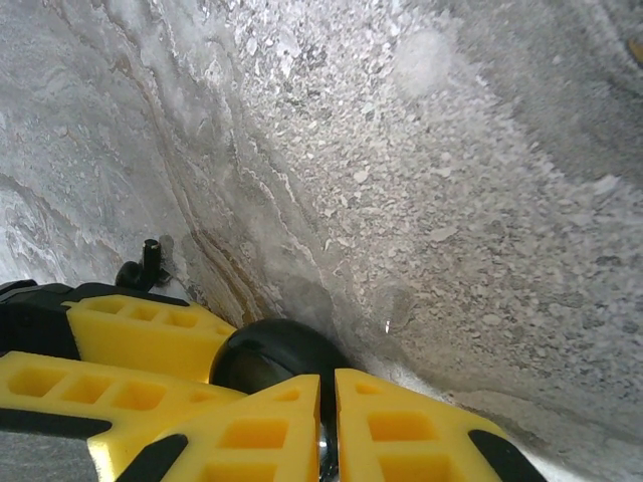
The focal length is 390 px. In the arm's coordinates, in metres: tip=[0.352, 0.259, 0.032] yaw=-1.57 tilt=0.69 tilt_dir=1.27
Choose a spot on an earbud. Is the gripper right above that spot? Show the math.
Earbud: at (144, 263)
Spot straight below the gripper: (364, 360)
Offset right in the image ≈ -0.100 m
Offset up in the image ≈ 0.010 m
Image right, in the arm's axes = (cos(yaw), sin(yaw)) = (cos(-1.57), sin(-1.57)) = (0.001, -1.000)
Image up, in the arm's axes = (-sin(yaw), cos(yaw)) = (1.000, 0.001)
Move = offset right × image right + offset up × image up = -0.100 × (0.001, -1.000) + 0.010 × (1.000, 0.001) = (0.010, 0.100) m
Goal = tip + move = (0.352, 0.259) + (0.010, 0.100) = (0.362, 0.359) m
Length of the move = √(0.010² + 0.100²) = 0.100 m
Lined up (within 0.02 m)? 0.100 ≥ 0.02, so no
